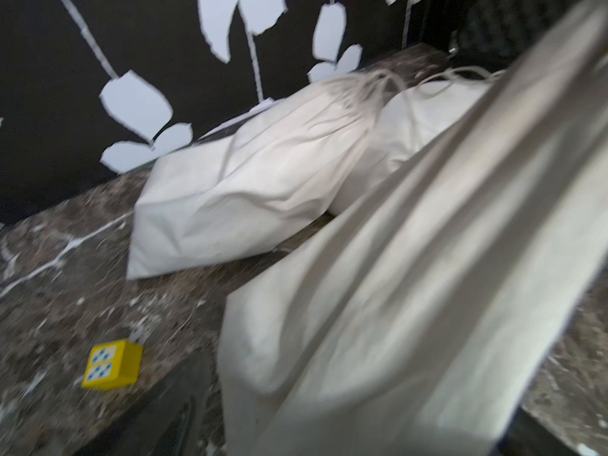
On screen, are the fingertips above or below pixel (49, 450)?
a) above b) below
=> a) above
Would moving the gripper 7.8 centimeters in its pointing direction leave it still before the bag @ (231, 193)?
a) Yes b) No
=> a) Yes
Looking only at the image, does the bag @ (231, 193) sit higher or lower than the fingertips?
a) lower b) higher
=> b) higher
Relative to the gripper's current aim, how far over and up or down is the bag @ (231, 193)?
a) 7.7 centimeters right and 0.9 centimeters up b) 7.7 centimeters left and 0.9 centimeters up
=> b) 7.7 centimeters left and 0.9 centimeters up
